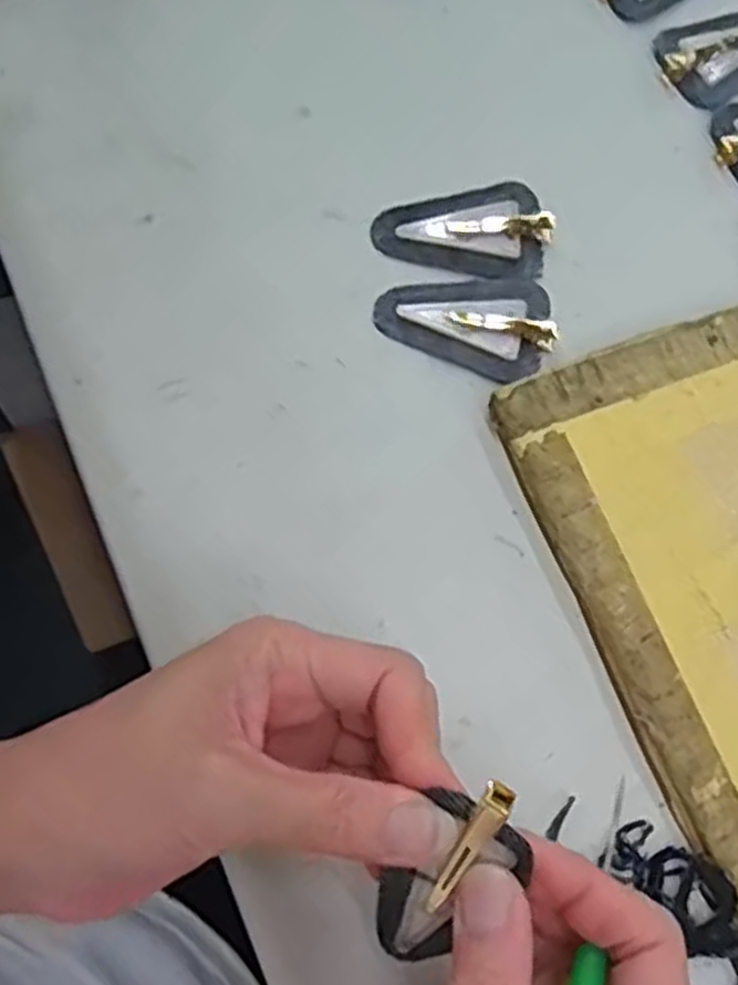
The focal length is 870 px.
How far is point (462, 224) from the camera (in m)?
0.343
